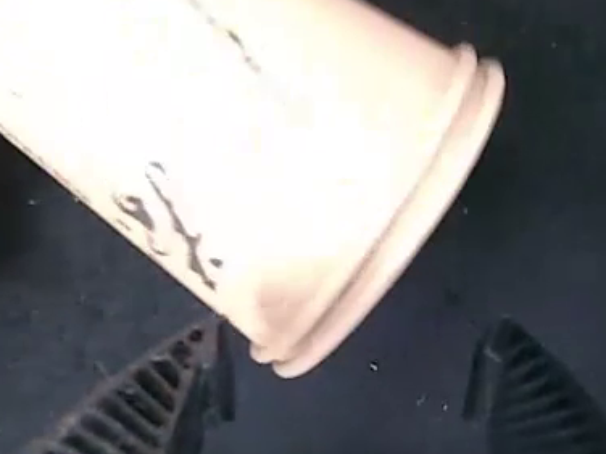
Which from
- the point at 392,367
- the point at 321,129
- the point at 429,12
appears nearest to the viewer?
the point at 321,129

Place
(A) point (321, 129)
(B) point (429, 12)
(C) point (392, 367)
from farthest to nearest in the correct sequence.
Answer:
(C) point (392, 367), (B) point (429, 12), (A) point (321, 129)

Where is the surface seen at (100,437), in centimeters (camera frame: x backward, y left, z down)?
(-10.0, 2.8, 2.9)

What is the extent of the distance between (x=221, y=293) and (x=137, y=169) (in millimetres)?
27

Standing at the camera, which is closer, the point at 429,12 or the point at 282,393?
the point at 429,12

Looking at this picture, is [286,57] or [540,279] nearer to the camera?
[286,57]

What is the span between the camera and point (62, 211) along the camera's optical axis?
19.0 centimetres

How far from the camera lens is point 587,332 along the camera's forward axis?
20.5 cm

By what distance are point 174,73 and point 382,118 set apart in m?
0.03

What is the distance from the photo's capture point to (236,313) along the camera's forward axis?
132 millimetres

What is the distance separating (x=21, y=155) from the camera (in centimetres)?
18.5

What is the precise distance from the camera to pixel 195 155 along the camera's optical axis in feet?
0.40

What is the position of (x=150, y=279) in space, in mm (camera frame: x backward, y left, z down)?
(-196, 41, 14)

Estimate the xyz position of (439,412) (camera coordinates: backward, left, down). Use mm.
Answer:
(-211, -39, 54)

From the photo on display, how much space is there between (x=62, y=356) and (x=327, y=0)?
0.421 ft

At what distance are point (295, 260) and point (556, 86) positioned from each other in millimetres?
98

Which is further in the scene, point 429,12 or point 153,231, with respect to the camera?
point 429,12

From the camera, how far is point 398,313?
202 mm

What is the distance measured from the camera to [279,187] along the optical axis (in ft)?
0.39

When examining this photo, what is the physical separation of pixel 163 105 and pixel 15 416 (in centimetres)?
12.8

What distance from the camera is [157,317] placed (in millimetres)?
199

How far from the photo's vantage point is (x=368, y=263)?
0.401 feet

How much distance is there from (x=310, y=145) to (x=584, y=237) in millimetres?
109
